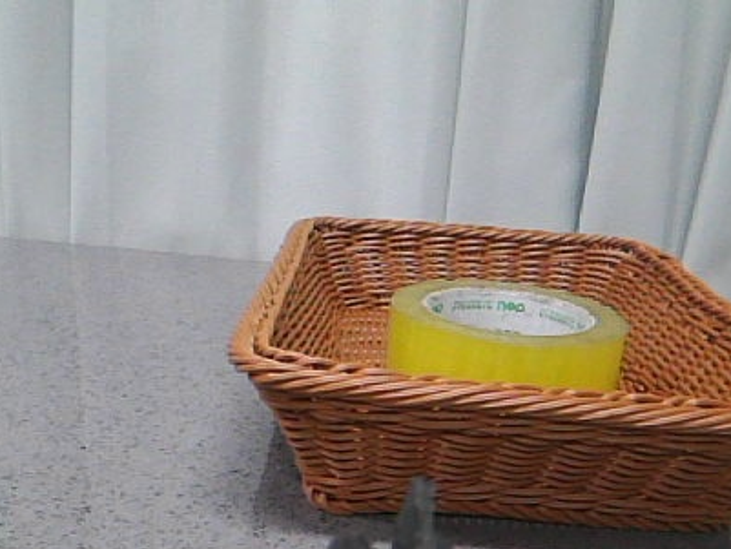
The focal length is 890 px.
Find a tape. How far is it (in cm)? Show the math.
Pixel: (467, 329)
Endpoints: (391, 323), (623, 342)
Span in the image = √((623 - 391)² + (342 - 323)²) = 233 px
True span ≈ 10.4 cm
Depth = focal length × true span / span in the image = 890 × 10.4 / 233 = 39.7 cm
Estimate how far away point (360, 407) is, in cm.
31.0
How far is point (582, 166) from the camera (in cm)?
75.9
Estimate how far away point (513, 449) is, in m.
0.324
